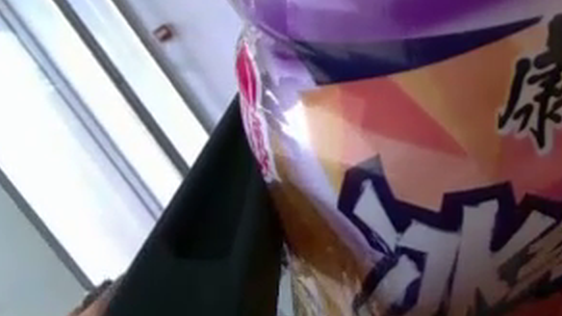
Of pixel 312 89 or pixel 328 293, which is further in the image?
pixel 328 293

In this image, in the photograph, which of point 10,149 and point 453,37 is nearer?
point 453,37

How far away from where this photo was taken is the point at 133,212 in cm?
329.4

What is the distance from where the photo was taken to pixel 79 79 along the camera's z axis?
321.1 cm

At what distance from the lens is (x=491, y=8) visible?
2.29 inches

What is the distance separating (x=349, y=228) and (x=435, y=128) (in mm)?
20

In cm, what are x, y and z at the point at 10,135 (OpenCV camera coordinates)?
(-124.7, -11.6, 319.0)

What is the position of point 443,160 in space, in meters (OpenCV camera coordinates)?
(0.018, 0.000, 0.069)

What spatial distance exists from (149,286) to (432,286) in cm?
3.5

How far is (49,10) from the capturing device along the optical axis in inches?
123.60

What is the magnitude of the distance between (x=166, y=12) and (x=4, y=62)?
0.77 metres

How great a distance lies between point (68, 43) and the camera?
10.412ft

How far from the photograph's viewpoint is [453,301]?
82mm

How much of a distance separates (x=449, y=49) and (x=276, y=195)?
38 millimetres

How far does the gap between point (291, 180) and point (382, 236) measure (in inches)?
0.54

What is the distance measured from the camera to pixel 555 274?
0.08 meters

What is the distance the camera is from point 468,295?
0.267 feet

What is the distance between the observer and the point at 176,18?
10.876ft

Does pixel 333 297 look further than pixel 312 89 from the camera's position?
Yes

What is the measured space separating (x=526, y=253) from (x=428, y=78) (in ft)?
0.10

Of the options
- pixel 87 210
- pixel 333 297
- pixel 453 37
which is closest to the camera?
pixel 453 37

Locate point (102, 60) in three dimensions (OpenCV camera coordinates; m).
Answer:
(-0.852, -0.482, 3.210)

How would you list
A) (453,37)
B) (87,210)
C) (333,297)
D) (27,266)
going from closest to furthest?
(453,37) < (333,297) < (27,266) < (87,210)
